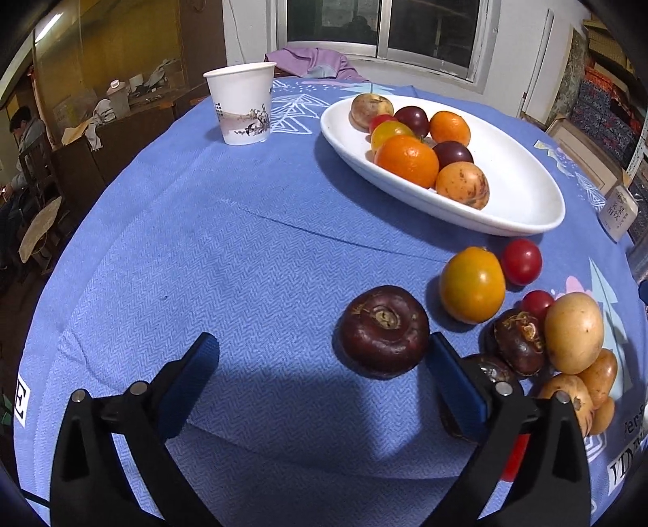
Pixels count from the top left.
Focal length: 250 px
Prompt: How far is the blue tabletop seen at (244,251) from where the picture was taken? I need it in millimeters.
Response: around 144mm

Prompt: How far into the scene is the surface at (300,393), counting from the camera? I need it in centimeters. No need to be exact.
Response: around 10cm

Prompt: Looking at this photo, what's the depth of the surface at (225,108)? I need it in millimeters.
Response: around 192mm

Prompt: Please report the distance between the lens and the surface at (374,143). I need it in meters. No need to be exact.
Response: around 0.18m

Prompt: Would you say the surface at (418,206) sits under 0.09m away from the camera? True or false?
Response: false

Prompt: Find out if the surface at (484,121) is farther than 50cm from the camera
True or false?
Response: false

